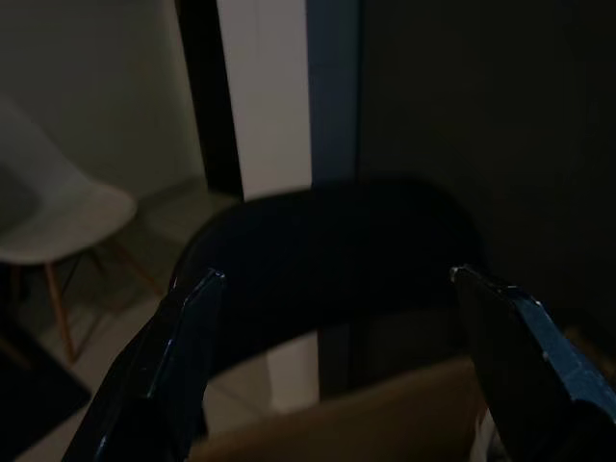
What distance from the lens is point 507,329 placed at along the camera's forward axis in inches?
3.23

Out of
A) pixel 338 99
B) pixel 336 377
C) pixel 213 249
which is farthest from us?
pixel 336 377

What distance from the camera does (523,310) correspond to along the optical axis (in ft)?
0.260

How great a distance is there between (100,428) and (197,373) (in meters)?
0.025

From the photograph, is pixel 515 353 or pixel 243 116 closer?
pixel 515 353

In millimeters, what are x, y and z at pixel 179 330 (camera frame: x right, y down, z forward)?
(-26, 20, 78)

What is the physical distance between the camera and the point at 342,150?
634 mm

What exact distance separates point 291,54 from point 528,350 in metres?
0.514

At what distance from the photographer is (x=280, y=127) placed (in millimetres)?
588

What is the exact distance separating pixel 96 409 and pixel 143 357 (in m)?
0.011

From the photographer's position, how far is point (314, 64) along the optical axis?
523 millimetres

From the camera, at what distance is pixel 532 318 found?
0.077 m

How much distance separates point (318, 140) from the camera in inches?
22.98

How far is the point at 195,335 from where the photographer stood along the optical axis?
0.281 feet

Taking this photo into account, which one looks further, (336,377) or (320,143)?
(336,377)

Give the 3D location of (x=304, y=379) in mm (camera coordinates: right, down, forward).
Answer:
(-15, 320, 843)

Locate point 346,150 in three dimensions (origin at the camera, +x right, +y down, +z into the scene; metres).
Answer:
(0.057, -0.130, 0.642)

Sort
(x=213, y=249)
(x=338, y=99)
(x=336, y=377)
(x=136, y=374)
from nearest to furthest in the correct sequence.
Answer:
(x=136, y=374) < (x=213, y=249) < (x=338, y=99) < (x=336, y=377)

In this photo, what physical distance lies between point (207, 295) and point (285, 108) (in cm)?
50.8

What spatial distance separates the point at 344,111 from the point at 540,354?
57.0 cm

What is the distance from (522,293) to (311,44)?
1.619 ft

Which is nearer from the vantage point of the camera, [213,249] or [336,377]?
[213,249]

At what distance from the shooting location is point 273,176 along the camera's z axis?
644 mm
